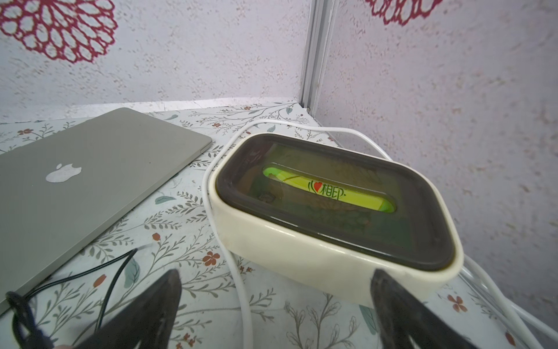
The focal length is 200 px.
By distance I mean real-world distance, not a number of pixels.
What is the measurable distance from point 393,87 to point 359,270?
0.284 metres

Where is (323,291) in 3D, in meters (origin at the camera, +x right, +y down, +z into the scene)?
(0.040, 0.096, 0.167)

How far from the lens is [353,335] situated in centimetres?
15.2

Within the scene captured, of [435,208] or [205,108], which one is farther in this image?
[205,108]

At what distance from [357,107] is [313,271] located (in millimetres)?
325

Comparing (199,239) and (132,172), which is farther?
(132,172)

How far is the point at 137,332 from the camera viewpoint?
67mm

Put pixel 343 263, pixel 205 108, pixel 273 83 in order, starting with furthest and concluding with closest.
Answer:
pixel 273 83 → pixel 205 108 → pixel 343 263

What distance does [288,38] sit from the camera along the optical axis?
44.0 centimetres

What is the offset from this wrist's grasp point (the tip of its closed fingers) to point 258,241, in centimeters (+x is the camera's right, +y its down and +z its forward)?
(-1.5, 0.1, 6.0)

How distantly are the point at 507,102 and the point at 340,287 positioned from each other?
23.6cm

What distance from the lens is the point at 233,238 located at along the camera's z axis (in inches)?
6.61

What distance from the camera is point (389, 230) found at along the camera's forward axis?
14.7 cm

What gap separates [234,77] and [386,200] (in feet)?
1.315

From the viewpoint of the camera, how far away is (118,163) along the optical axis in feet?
0.855

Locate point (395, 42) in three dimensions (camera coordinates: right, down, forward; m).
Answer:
(0.181, -0.182, 0.295)

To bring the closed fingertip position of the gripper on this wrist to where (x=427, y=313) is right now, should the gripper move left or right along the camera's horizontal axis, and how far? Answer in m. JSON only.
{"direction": "right", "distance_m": 0.052}

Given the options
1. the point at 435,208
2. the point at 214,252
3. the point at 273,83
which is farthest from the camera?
the point at 273,83

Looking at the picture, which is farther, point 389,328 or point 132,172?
point 132,172

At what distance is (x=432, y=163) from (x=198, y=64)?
0.450m

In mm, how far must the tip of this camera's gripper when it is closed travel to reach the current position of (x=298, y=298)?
92

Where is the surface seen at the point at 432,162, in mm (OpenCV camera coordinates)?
(214, -11, 267)

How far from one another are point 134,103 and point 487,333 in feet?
1.930

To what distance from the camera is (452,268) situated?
0.125m

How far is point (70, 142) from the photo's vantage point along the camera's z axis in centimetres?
28.5

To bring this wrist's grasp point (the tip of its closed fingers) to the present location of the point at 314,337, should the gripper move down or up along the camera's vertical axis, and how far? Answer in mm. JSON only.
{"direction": "down", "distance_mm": 69}

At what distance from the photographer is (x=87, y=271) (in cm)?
17.3
